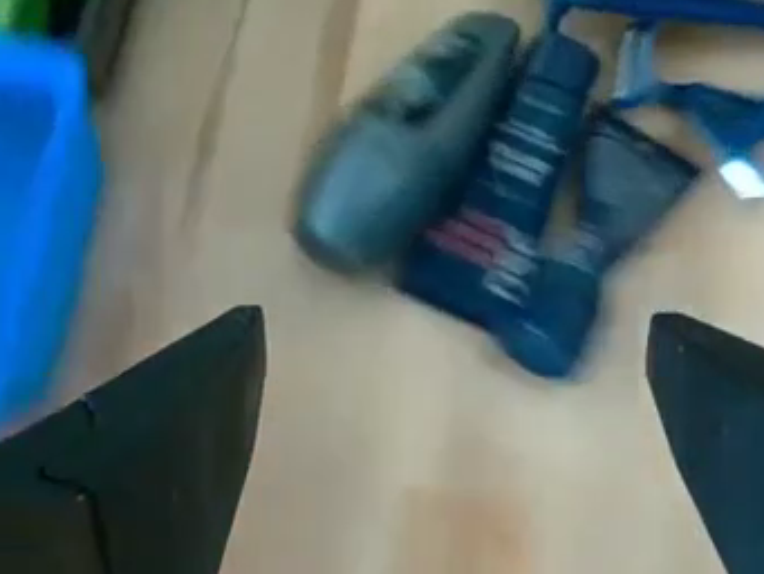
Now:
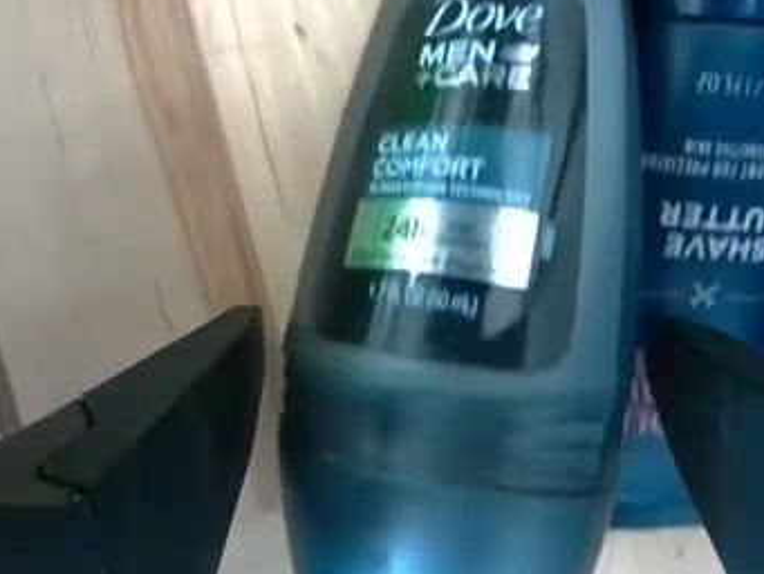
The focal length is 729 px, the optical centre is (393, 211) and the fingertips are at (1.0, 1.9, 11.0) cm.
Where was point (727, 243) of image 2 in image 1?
[519, 169]
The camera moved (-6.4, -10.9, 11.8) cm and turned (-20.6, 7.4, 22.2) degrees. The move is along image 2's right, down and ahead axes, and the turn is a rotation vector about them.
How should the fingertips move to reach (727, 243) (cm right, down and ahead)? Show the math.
Match in image 1: (519, 169)
Lens distortion: small
Without the rotation = (519, 169) rotated by (20.6, -7.4, -22.2) degrees = (352, -135)
Parallax in y = -135 - 243 = -378 px
Pixels from centre = -135 - 211 = -346 px
Depth = (focal length · move down - pixels from centre · move ahead) / parallax = (729 · (-10.9) - (-346) · 11.8) / (-378) = (-7946.1 - (-4082.8)) / (-378) = -3863.3 / (-378) = 10.2 cm
Right of the camera = (x - centre x) · depth / focal length = (727 - 393) · 10.2 / 729 = 4.7 cm
Down from the camera = (y - centre y) · depth / focal length = (243 - 211) · 10.2 / 729 = 0.4 cm
Offset = (right, down, depth) - fingertips = (4.7, 0.4, 10.2) - (1.0, 1.9, 11.0) = (3.7, -1.5, -0.8) cm
Would the fingertips close on that exact spot? maybe
